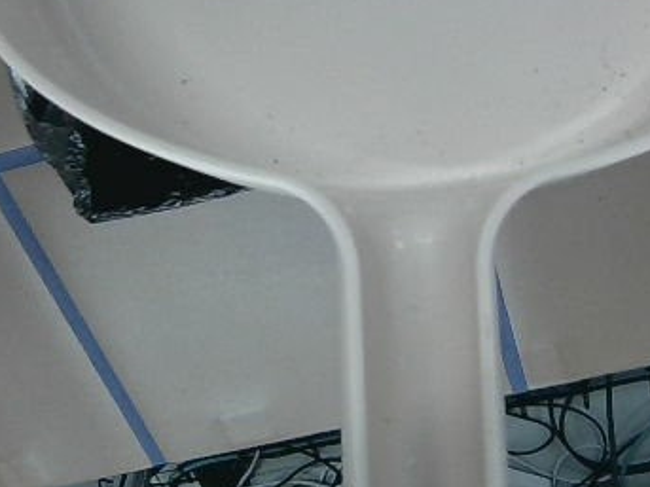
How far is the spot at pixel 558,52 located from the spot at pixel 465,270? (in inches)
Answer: Straight line: 3.4in.
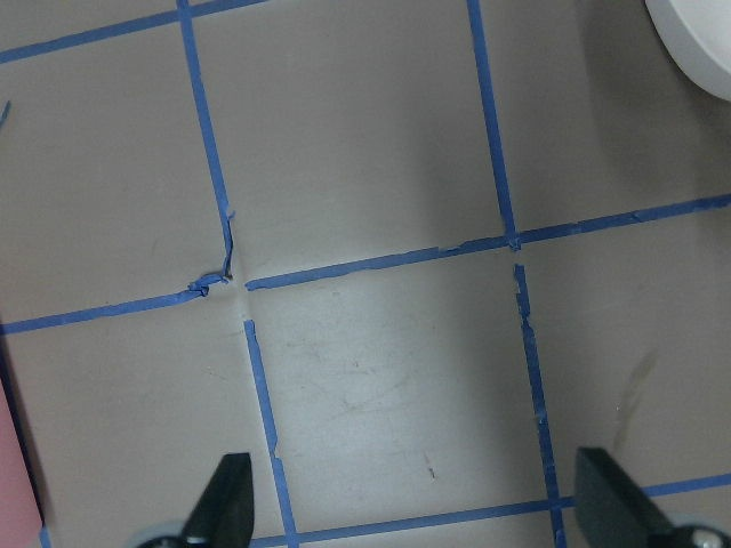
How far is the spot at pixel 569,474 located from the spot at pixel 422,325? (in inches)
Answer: Straight line: 7.2in.
